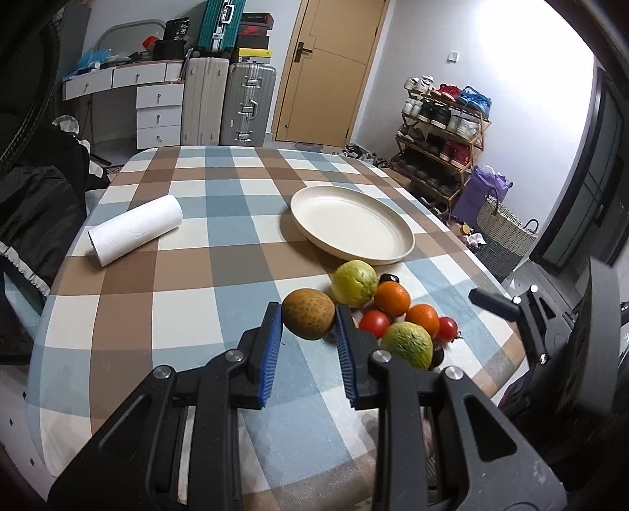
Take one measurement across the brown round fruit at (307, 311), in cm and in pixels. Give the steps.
Real span ≈ 2.6 cm
Edges: (304, 339), (311, 289)
Span in the image = √((311 - 304)² + (339 - 289)²) = 50 px
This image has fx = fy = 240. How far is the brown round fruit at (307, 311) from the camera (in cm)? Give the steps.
Depth = focal length × real span / span in the image = 240 × 2.6 / 50 = 12.5 cm
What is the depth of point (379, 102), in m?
2.170
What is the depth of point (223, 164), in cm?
48.4
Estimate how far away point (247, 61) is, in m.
1.371
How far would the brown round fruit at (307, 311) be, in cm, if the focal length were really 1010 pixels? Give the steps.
Depth = focal length × real span / span in the image = 1010 × 2.6 / 50 = 52.5 cm
